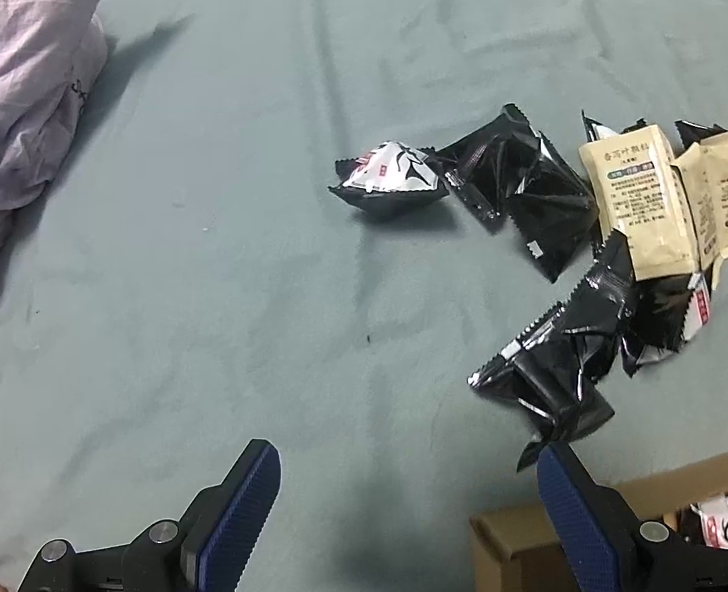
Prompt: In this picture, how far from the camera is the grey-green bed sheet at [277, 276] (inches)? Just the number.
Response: 8.9

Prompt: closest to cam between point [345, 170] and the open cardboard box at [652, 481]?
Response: open cardboard box at [652, 481]

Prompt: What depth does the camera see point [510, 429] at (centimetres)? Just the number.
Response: 18.2

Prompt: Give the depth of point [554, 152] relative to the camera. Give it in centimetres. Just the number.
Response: 19.0

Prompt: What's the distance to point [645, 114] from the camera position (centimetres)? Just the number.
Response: 22.2

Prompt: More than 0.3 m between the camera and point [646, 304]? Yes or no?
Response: no

